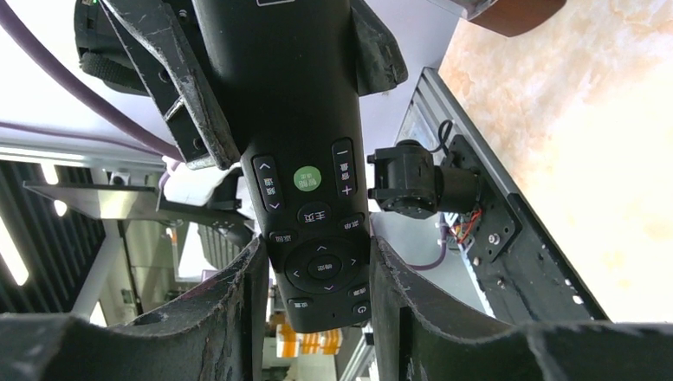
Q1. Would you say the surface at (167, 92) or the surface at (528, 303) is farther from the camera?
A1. The surface at (528, 303).

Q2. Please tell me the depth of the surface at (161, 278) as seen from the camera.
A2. Approximately 3.751 metres.

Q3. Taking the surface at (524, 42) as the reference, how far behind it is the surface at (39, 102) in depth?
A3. Approximately 0.238 metres.

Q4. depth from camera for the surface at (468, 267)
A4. Approximately 0.520 metres.

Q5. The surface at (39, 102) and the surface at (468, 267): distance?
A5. Approximately 0.809 metres.

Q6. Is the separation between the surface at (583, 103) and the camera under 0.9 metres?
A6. Yes.

